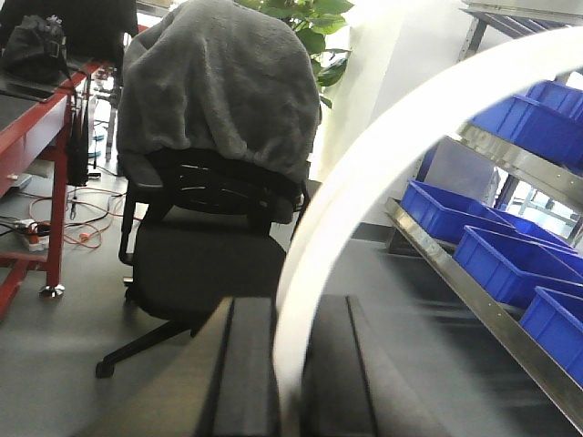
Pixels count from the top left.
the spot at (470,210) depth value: 229 centimeters.
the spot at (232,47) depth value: 141 centimeters.
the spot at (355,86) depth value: 249 centimeters.
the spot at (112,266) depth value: 183 centimeters.
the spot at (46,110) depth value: 111 centimeters.
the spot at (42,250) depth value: 181 centimeters.
